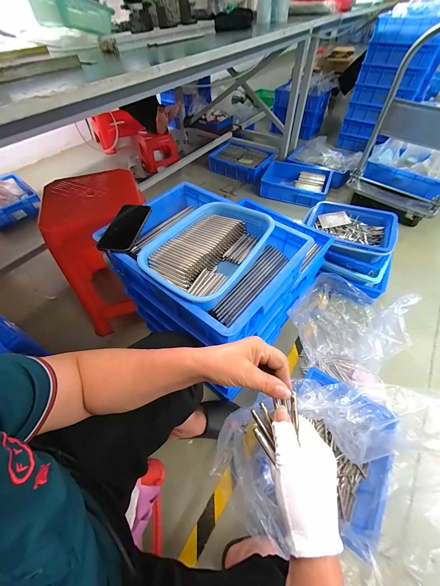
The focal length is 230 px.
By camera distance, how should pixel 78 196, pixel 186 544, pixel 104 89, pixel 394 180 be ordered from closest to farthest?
pixel 104 89, pixel 186 544, pixel 78 196, pixel 394 180

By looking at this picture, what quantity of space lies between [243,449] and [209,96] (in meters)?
2.727

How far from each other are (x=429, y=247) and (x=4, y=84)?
1.692 metres

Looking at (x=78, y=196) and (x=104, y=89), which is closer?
(x=104, y=89)

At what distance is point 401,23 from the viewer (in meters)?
1.414

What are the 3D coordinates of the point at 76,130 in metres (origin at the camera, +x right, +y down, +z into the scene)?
(-0.936, -1.062, 1.504)

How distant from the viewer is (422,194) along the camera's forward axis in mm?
1173

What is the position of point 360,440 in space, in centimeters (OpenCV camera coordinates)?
(34.5, 36.3, 56.6)

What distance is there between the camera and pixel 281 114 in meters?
2.229

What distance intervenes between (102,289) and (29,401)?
1092 millimetres

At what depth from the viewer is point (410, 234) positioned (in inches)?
50.21

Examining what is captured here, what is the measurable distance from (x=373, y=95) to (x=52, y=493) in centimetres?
252.0

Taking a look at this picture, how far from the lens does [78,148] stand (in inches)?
67.58

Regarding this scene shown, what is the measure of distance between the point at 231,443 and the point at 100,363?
1.792 feet

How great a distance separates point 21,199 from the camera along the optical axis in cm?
126.0

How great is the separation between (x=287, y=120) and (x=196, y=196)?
1391mm

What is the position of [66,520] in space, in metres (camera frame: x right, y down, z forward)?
(-0.141, 0.209, 0.212)

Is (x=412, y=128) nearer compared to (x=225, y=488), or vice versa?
(x=225, y=488)

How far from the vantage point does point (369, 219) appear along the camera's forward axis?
94.7 centimetres

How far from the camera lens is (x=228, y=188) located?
1.615 m

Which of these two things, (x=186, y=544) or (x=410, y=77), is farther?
(x=410, y=77)

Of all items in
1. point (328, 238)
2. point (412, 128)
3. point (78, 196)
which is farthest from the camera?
point (412, 128)

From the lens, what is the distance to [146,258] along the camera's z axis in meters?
0.476
